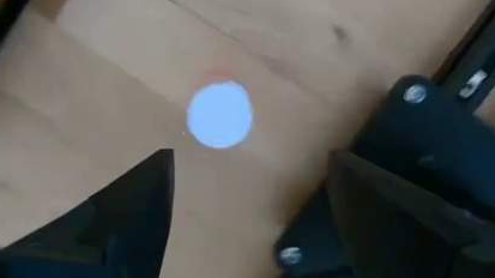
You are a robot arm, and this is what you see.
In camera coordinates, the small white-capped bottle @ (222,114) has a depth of 16 centimeters.
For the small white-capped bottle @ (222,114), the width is 3 centimeters.
